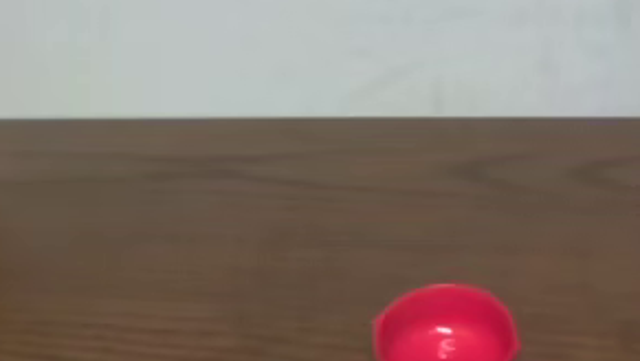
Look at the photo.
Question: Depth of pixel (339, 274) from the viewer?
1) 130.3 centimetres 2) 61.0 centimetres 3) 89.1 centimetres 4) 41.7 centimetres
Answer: 4)

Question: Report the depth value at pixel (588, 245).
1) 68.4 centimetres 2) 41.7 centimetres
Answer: 2)

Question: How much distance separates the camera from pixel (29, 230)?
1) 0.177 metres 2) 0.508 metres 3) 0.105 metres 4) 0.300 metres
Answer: 2)

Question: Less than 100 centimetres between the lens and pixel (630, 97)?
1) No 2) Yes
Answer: 2)

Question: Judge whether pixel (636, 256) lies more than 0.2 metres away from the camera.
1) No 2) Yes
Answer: 2)

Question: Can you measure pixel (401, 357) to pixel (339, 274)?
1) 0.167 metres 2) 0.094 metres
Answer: 2)

